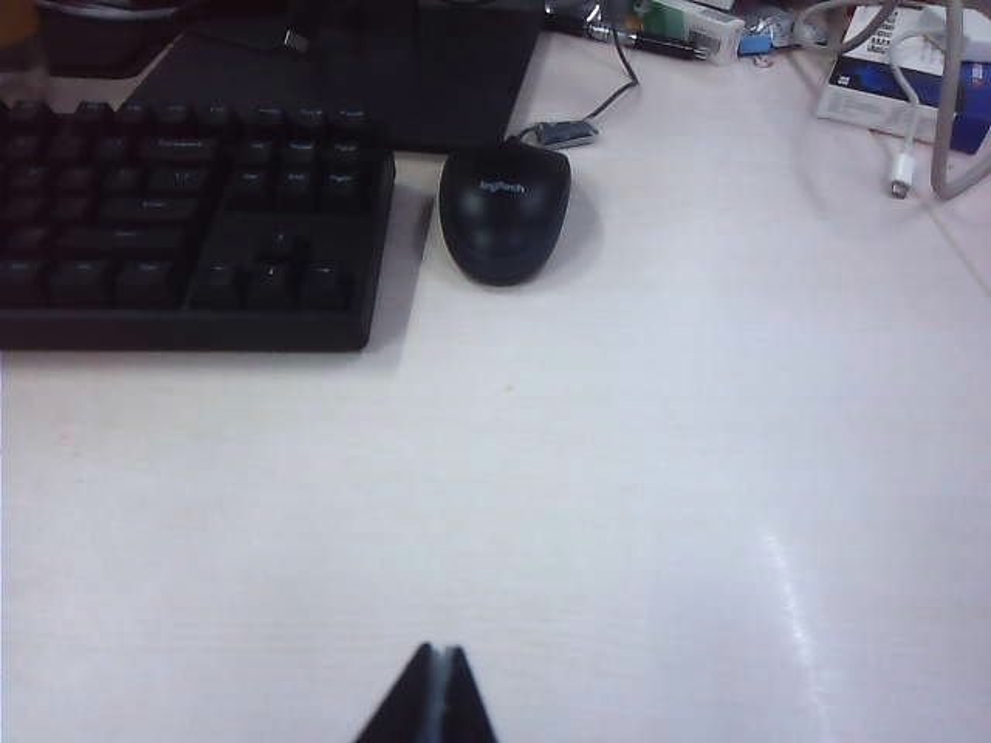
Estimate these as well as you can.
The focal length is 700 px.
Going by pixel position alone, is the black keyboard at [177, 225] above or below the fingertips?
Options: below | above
above

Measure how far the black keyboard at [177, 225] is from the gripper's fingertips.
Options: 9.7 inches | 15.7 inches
9.7 inches

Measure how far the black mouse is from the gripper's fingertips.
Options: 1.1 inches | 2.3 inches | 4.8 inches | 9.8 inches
9.8 inches

